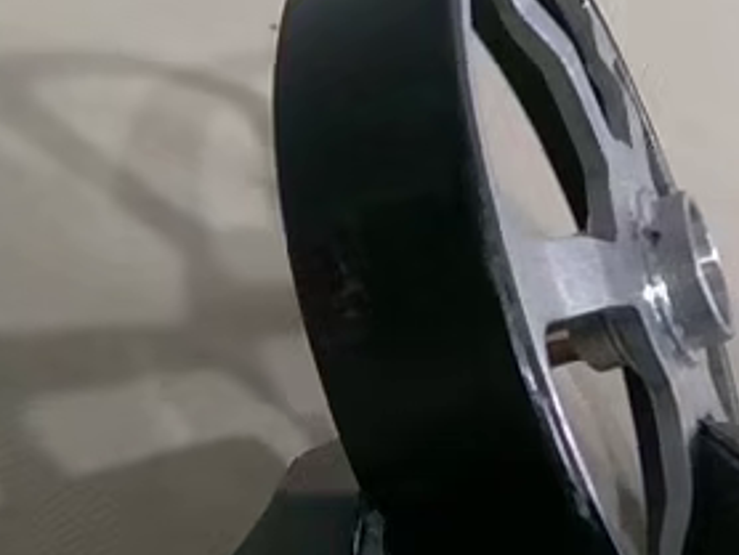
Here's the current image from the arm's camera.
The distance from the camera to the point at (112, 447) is 108 mm.
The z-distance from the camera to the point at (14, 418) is 106 mm.
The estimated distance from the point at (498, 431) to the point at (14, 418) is 56 mm.
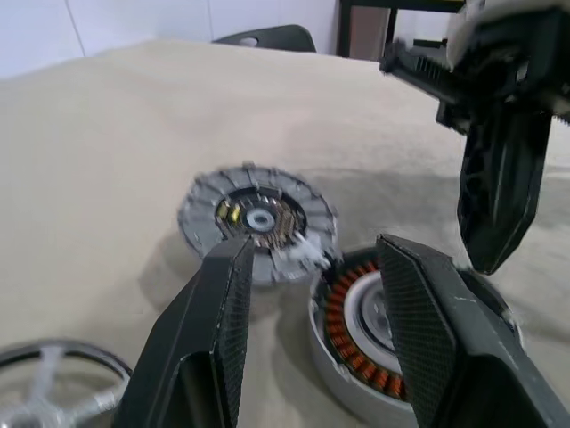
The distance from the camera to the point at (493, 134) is 149 mm.
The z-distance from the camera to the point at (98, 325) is 182 mm.
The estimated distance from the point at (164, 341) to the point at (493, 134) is 153 mm.
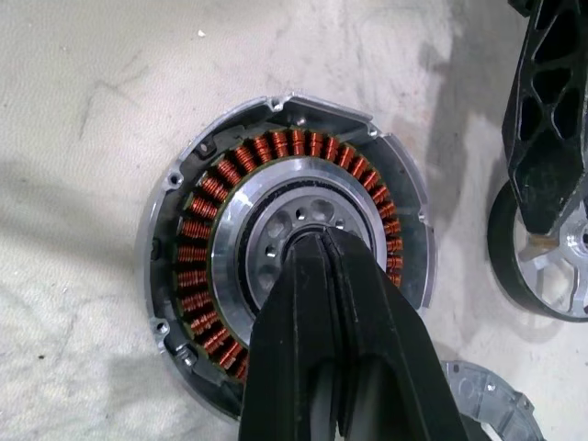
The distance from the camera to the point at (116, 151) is 107 mm.
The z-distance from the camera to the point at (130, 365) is 107 mm.
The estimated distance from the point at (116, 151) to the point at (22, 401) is 72 mm.
